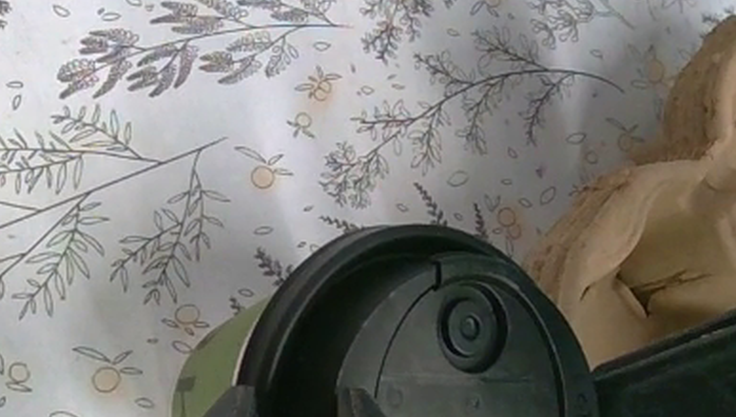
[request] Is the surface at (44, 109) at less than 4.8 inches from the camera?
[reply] No
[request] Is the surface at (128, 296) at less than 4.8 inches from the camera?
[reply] No
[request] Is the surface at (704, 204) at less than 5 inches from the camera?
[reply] No
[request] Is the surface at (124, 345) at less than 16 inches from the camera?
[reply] Yes
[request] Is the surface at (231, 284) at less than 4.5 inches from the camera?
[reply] No
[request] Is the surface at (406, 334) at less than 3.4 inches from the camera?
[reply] No
